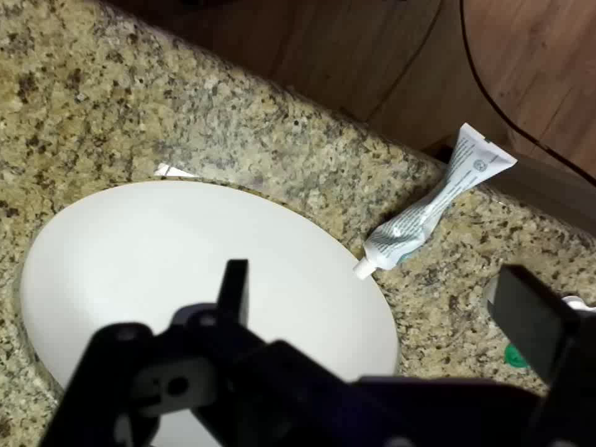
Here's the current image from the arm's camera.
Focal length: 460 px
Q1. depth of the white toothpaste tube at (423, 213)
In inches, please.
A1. 15.8in.

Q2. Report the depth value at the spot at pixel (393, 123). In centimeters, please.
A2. 120.7cm.

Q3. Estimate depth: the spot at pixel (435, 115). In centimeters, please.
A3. 120.0cm.

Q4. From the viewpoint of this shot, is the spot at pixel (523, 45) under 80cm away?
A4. No.

